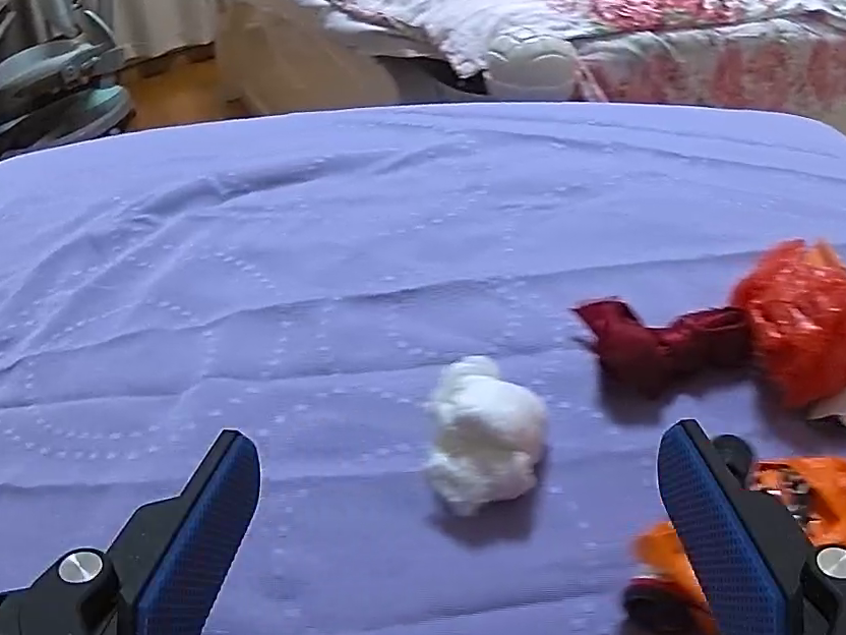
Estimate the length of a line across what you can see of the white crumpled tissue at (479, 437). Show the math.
Physical size ≈ 3.6 cm
Edges: (433, 433), (546, 443)
Size in the image = sqrt((546 - 433)^2 + (443 - 433)^2) = 113 px
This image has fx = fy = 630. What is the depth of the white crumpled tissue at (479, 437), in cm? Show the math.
Distance = focal length * physical size / size in the image = 630 * 3.6 / 113 = 20.1 cm
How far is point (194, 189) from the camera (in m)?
0.36
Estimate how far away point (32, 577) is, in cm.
16.4
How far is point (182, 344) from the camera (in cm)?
25.9
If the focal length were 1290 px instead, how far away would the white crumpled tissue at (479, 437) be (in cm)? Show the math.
Distance = focal length * physical size / size in the image = 1290 * 3.6 / 113 = 41.1 cm
